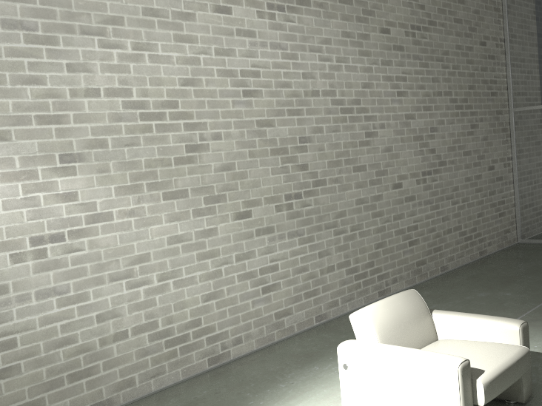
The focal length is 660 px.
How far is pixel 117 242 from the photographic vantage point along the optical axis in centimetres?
482

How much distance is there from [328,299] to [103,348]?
2.51 meters

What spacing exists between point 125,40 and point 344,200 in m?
2.84

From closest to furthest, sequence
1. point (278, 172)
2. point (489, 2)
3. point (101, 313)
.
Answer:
point (101, 313), point (278, 172), point (489, 2)

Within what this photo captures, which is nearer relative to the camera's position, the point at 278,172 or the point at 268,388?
the point at 268,388

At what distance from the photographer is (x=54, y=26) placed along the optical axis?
4491 millimetres

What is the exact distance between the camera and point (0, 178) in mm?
4227

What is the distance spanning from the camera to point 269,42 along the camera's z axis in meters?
5.97

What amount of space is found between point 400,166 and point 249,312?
277cm

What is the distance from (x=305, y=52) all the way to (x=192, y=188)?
75.9 inches

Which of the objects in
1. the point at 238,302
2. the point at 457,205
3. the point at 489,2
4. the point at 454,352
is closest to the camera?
the point at 454,352

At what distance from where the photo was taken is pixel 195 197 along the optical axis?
534 cm

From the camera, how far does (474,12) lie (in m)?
8.84

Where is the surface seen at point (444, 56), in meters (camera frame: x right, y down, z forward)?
(2.21, -1.87, 8.24)

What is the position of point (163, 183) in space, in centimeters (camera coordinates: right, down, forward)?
(-83, -15, 511)

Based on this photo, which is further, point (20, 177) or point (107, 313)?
point (107, 313)

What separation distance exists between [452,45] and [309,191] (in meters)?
3.45

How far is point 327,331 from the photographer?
6156 millimetres

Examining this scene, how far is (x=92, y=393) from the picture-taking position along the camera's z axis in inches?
184

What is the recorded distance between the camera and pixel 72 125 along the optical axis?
180 inches

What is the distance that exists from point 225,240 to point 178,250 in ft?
1.63

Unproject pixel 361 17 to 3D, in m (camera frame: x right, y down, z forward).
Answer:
(0.97, -1.99, 6.97)
